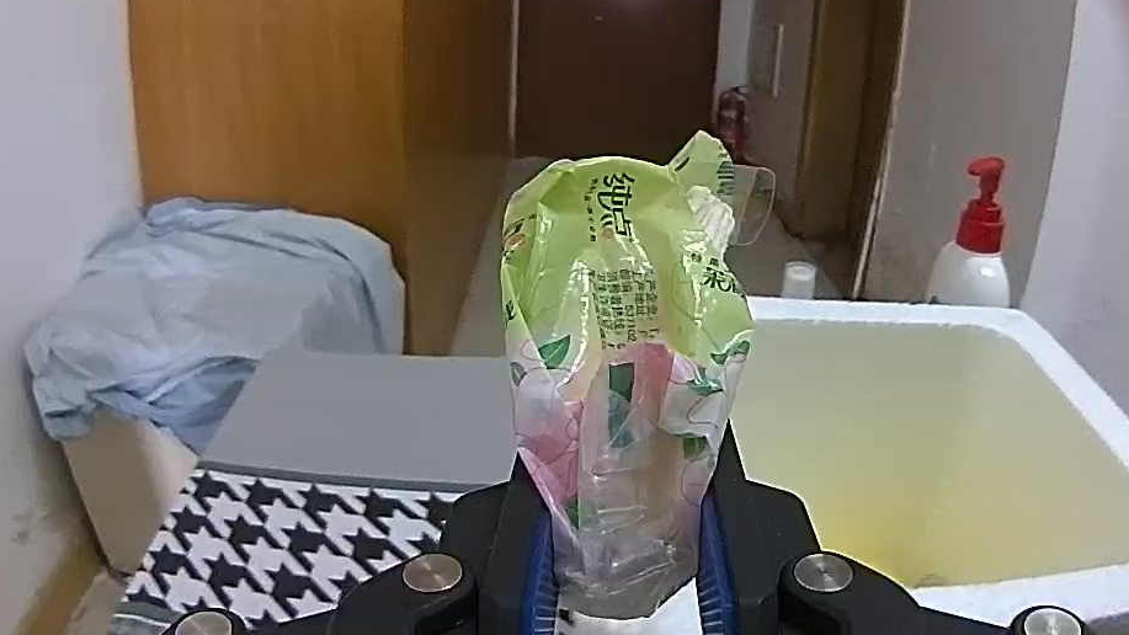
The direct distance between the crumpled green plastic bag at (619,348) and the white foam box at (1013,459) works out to 22.0 cm.
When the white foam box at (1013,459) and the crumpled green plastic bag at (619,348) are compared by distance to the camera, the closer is the crumpled green plastic bag.
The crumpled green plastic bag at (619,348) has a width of 3.2 cm.
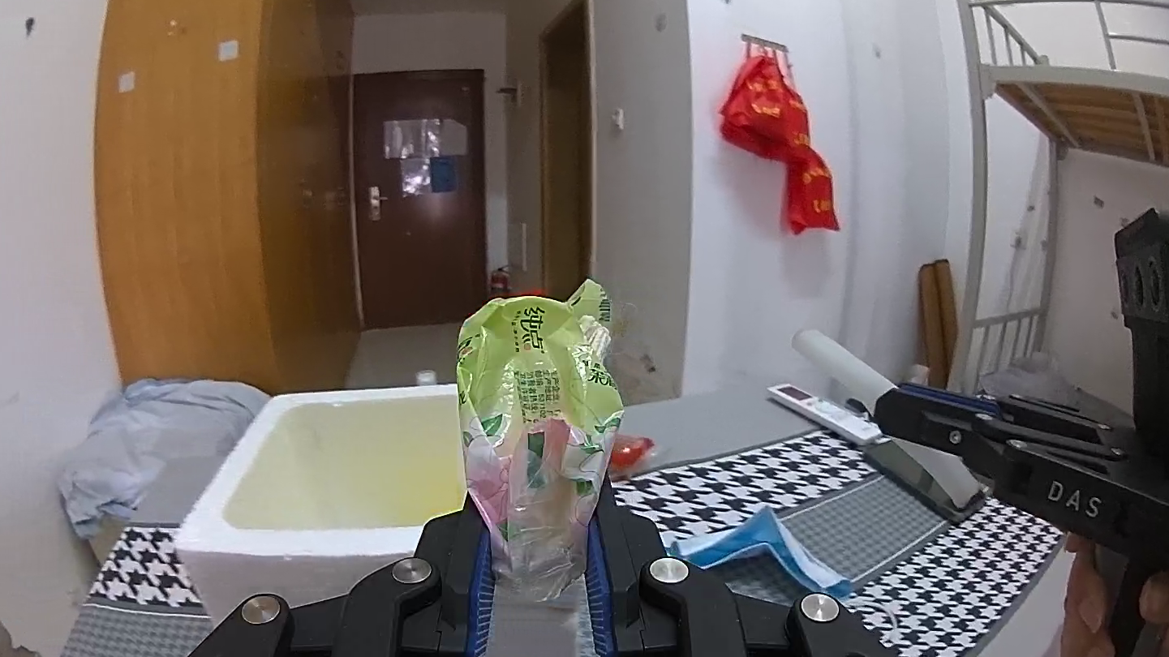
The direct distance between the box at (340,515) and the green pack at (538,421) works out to 29.3 cm.
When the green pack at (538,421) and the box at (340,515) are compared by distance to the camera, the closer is the green pack.
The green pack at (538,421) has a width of 3.4 cm.
